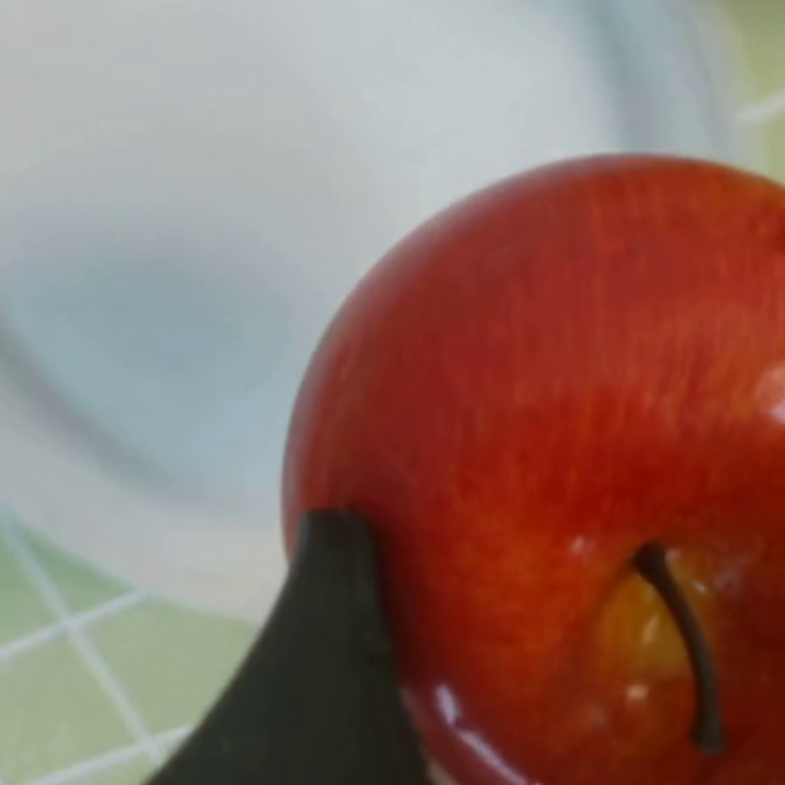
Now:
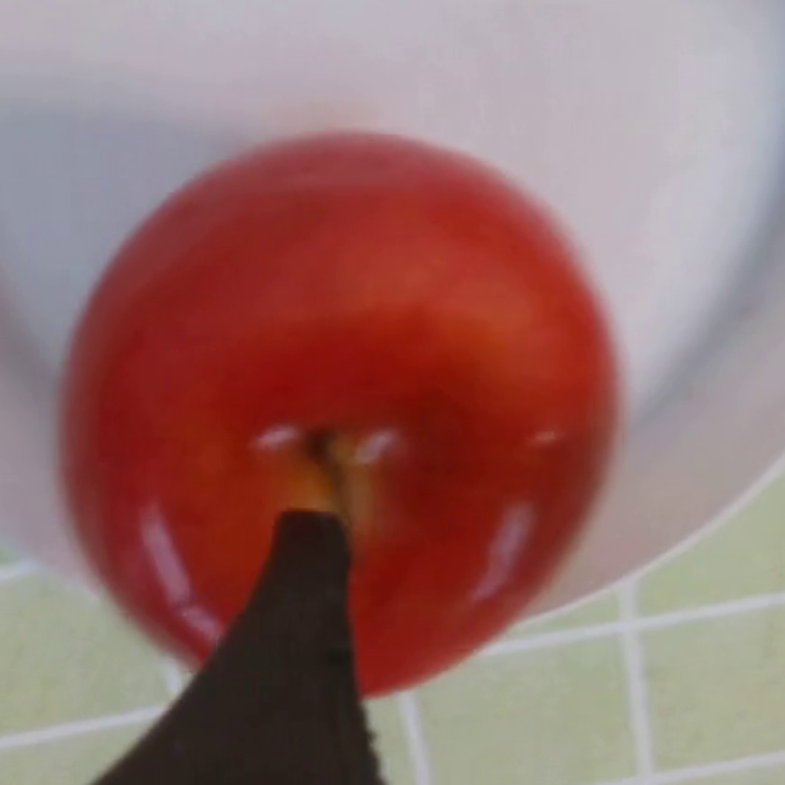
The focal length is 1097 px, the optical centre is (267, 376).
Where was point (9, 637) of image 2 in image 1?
[150, 645]
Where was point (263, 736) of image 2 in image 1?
on the gripper
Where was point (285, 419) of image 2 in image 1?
moved
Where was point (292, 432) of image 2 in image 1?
moved
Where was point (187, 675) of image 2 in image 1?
on the gripper
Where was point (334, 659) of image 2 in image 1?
on the gripper
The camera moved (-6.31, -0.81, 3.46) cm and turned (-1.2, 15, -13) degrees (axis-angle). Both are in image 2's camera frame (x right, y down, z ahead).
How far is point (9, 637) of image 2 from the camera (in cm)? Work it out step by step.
In image 1: (150, 645)
Lens distortion: small
Without the rotation = (150, 645) rotated by (1.2, -15, 13) degrees = (-213, 570)
Shift in x = -213 - 9 = -222 px
Pixels from centre = -213 - 267 = -480 px
Depth = (focal length * move right - pixels from centre * move ahead) / shift = (1097 * (-6.31) - (-480) * 3.46) / (-222) = (-6922.07 - (-1660.8)) / (-222) = -5261.27 / (-222) = 23.7 cm
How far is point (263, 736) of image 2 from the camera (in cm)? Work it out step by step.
In image 1: it moves with the camera, so can't triangulate
Depth: about 6.7 cm
